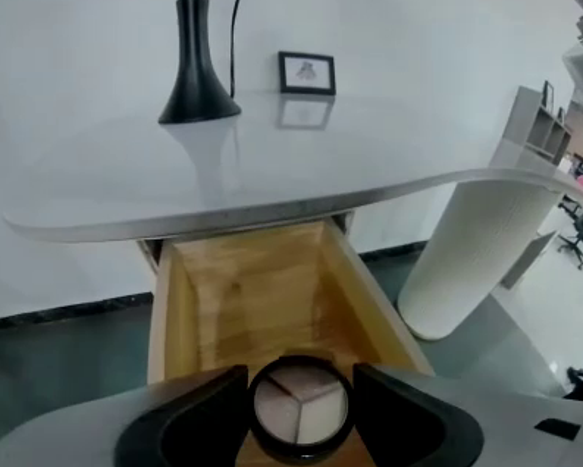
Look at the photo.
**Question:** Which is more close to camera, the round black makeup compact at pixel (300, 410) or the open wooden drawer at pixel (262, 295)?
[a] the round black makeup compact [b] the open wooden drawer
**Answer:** a

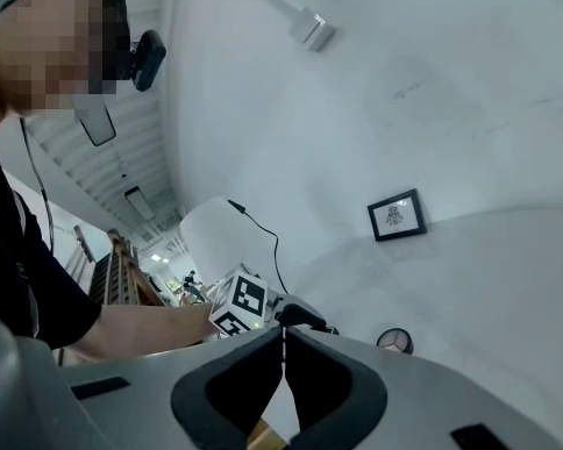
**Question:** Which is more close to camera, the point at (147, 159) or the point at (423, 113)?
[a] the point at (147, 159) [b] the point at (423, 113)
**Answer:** b

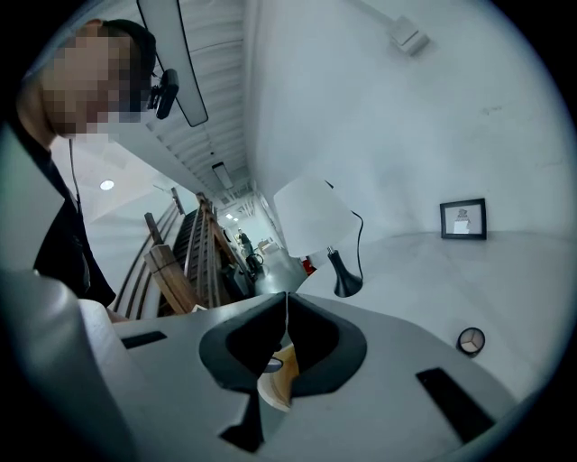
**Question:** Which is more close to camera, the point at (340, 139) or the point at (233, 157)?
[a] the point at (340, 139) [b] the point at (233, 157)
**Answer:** a

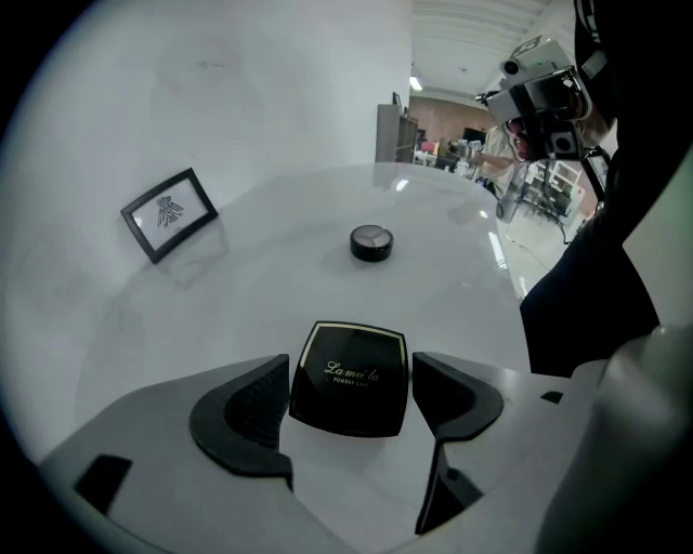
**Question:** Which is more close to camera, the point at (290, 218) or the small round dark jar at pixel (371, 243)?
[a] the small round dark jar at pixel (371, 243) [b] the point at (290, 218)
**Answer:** a

